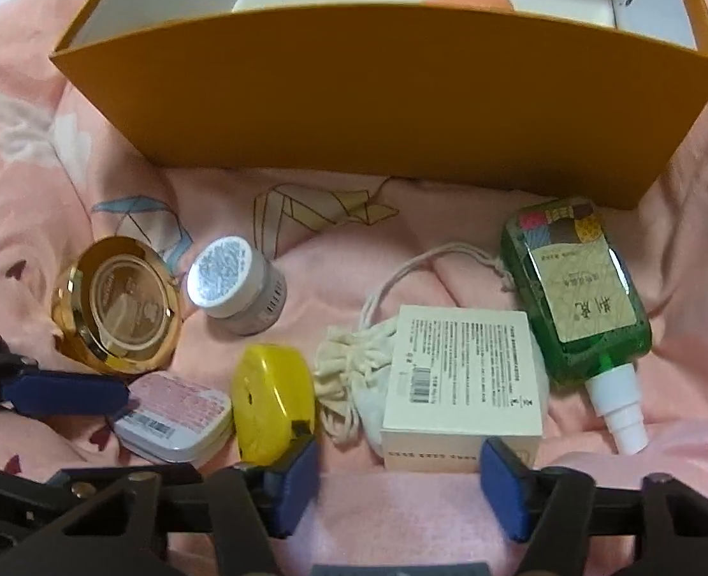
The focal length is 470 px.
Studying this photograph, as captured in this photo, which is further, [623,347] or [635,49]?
[623,347]

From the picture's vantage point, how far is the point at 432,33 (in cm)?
14.5

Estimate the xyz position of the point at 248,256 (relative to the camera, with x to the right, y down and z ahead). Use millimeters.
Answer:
(-49, -15, 218)

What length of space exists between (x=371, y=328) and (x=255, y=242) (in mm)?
88

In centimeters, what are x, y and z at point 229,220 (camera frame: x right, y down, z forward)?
(-6.9, -3.8, 25.7)

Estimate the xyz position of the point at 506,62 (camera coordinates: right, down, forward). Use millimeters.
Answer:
(51, -81, 149)

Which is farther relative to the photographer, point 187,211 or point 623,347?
point 187,211

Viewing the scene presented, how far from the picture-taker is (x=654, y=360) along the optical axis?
0.597ft

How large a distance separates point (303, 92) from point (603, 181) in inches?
5.57

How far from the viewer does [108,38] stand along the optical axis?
0.170m

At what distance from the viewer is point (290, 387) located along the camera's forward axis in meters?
0.177

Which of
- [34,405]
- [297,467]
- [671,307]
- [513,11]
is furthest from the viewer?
[671,307]

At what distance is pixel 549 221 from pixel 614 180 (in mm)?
43

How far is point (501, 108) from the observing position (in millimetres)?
174

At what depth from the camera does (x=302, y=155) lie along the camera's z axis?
0.805 feet

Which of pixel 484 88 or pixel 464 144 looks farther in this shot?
pixel 464 144

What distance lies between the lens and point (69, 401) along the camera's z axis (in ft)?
0.559

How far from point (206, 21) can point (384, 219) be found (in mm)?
132

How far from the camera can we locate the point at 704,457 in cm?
13.2

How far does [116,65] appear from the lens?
188 mm

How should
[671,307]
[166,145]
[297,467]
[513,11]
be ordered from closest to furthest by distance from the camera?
[297,467]
[513,11]
[671,307]
[166,145]

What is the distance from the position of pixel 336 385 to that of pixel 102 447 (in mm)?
111
